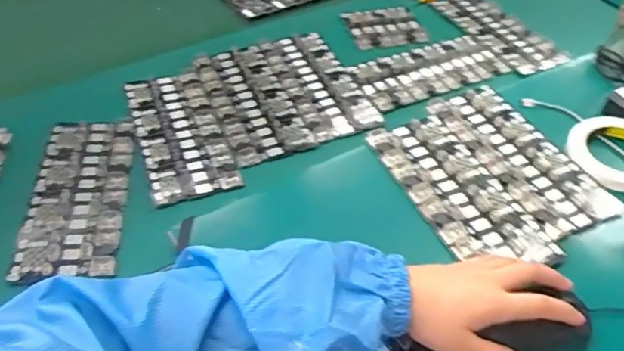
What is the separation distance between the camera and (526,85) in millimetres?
720

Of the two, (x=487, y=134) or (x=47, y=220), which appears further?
(x=487, y=134)

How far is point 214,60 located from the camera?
2.520 feet

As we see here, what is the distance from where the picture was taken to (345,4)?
922 millimetres

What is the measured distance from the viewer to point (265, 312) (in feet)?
1.325

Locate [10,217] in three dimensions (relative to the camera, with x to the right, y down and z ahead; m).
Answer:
(-0.312, 0.043, 0.568)

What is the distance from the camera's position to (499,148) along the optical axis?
0.625m

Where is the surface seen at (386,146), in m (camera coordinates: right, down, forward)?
(0.085, -0.033, 0.623)

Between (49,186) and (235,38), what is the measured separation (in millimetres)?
356

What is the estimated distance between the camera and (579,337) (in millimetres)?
455

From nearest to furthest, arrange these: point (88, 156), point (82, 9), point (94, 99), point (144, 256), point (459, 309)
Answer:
point (459, 309) < point (144, 256) < point (88, 156) < point (94, 99) < point (82, 9)

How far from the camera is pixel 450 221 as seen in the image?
54.5 centimetres

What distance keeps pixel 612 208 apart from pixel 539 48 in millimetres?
346

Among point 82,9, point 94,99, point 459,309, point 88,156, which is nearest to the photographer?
point 459,309

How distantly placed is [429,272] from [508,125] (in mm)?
280

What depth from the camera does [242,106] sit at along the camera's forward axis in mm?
704

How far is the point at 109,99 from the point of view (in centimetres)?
70.7

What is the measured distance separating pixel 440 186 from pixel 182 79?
37.1cm

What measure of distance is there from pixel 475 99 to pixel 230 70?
327 mm

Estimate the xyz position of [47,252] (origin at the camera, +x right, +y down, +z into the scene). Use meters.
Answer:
(-0.260, 0.075, 0.538)

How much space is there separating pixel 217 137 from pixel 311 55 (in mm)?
211

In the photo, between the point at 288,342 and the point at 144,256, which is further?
the point at 144,256

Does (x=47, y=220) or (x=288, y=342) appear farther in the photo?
(x=47, y=220)
